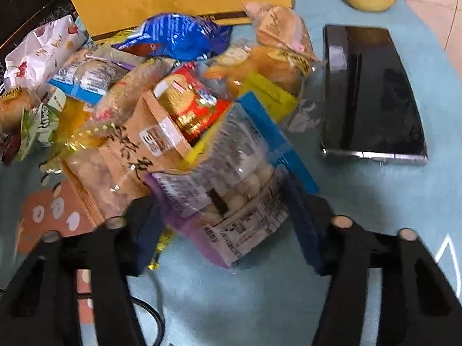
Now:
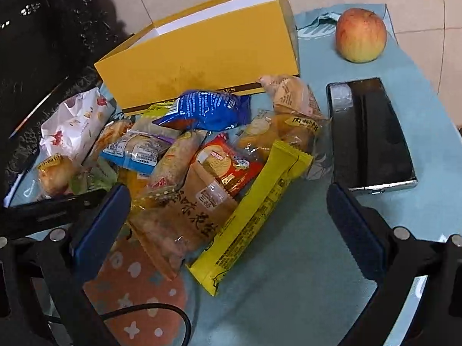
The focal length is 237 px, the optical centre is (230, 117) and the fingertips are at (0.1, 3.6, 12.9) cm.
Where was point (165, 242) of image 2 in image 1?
[102, 191]
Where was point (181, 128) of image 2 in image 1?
[145, 55]
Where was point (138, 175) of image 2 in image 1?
[85, 106]
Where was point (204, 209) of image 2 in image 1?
[148, 152]
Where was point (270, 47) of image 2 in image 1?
out of view
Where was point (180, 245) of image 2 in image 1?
[117, 196]
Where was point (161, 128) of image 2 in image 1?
[123, 54]
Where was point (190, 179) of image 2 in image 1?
[137, 113]
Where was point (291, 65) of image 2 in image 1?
out of view
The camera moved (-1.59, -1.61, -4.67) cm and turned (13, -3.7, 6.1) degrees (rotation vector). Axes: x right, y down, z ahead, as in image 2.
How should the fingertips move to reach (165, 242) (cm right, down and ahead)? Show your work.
Match in image 1: (102, 191)
Lens distortion: too large to triangulate
Depth ≈ 16.6 cm
Right of the camera ≈ -5.2 cm
Down from the camera ≈ 10.1 cm
Offset = (right, down, depth) − fingertips = (-5.2, 10.1, 16.6) − (0.1, 3.6, 12.9) = (-5.3, 6.5, 3.7) cm
Between the fingers? no
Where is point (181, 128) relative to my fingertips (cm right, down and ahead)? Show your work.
Match in image 1: (145, 55)
Lens distortion: too large to triangulate
Depth ≈ 28.0 cm
Right of the camera = (x − centre x) × depth ÷ focal length = (181 − 230) × 28.0 ÷ 237 = -5.8 cm
Down from the camera = (y − centre y) × depth ÷ focal length = (128 − 117) × 28.0 ÷ 237 = 1.3 cm
Offset = (right, down, depth) − fingertips = (-5.8, 1.3, 28.0) − (0.1, 3.6, 12.9) = (-5.9, -2.3, 15.1) cm
Between the fingers? no
